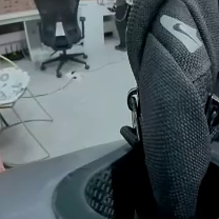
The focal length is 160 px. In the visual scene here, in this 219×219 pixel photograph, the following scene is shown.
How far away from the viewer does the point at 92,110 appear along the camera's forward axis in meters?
1.535

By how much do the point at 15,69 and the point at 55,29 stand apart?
0.826 m

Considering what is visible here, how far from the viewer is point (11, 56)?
102.61 inches

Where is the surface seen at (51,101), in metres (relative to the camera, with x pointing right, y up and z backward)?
(-0.594, 0.064, -1.686)

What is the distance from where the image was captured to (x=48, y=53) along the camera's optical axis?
8.112ft

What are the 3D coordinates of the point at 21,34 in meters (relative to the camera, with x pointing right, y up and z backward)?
(-1.563, 1.157, -2.498)

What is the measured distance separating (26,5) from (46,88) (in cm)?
172.0

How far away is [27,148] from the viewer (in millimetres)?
1266

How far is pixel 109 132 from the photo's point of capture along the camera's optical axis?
133.0cm

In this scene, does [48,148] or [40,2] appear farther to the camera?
[40,2]

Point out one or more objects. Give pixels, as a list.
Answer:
- mesh strap (174, 97)

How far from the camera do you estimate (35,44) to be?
2416 millimetres

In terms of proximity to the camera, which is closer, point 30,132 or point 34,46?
point 30,132

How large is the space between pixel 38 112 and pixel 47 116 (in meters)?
0.125

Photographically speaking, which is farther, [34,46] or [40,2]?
[34,46]

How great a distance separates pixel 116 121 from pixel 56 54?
5.416 ft

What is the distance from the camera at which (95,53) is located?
2.585 m

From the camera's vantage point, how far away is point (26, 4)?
7.713ft
